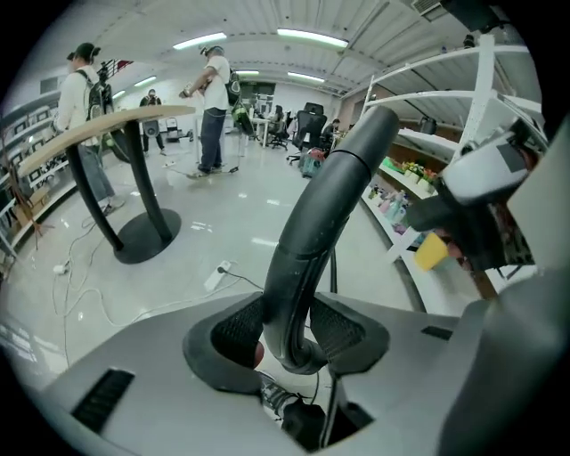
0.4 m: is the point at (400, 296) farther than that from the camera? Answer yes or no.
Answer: yes
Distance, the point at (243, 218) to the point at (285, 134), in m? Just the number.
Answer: 3.552
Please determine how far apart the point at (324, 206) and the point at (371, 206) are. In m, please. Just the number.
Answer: 1.664
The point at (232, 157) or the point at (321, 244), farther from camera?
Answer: point at (232, 157)
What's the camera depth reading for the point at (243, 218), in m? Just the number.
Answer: 1.074
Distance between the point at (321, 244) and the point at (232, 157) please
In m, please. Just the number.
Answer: 2.904
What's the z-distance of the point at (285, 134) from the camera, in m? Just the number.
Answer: 3.431
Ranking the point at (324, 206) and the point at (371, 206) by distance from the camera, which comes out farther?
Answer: point at (371, 206)
